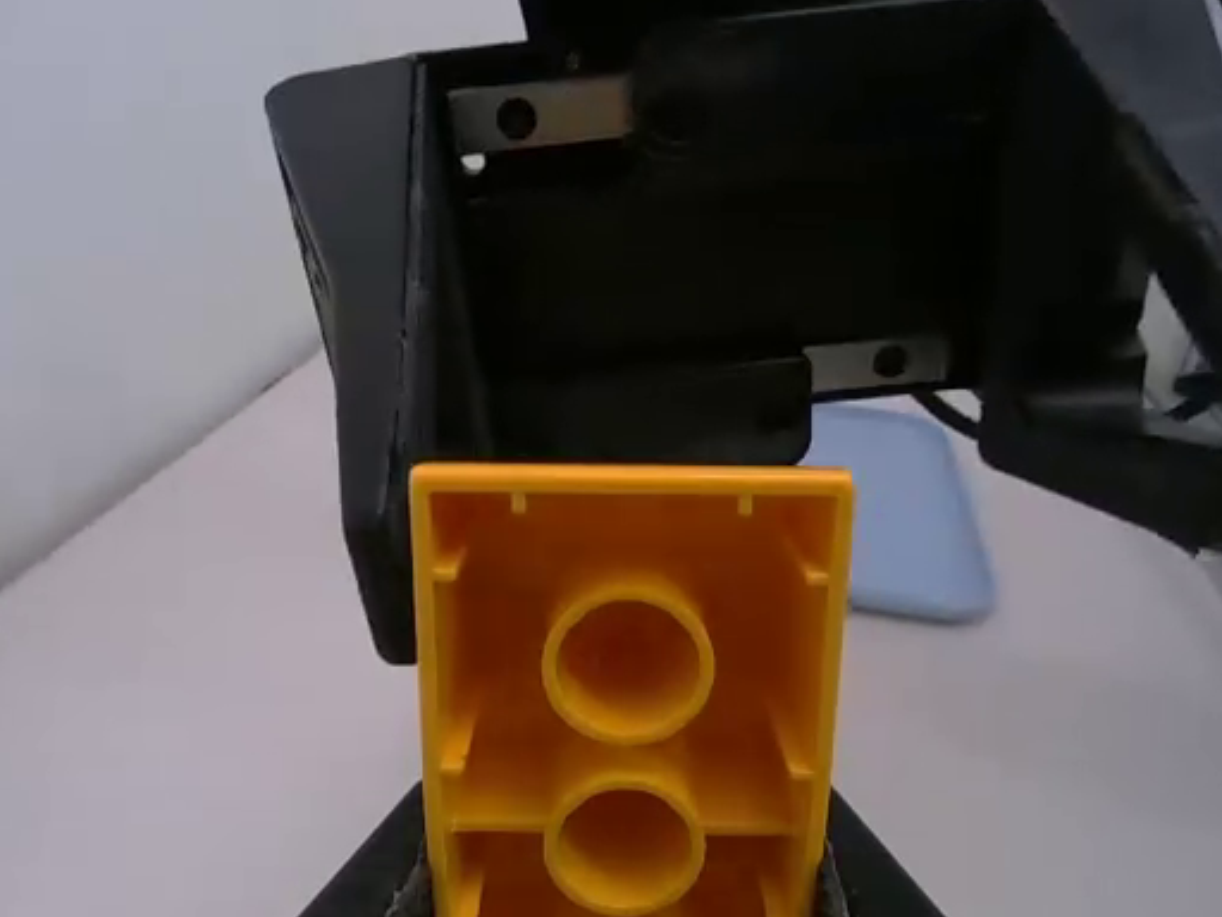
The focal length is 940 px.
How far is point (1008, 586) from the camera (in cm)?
55.6
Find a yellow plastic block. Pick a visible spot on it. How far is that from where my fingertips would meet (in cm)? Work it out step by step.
Where the fingertips would meet: pixel (609, 832), depth ~ 9.5 cm
Yellow plastic block: pixel (628, 626), depth ~ 8.0 cm
Ahead = object depth - fingertip depth = 8.0 - 9.5 = -1.5 cm
Right of the fingertips ~ 0.2 cm
Down from the fingertips ~ -2.3 cm
Distance = sqrt(ahead**2 + right**2 + down**2) = sqrt((-1.5)**2 + 0.2**2 + (-2.3)**2) = 2.8 cm
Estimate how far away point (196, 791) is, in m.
0.377
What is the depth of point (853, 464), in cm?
66.7
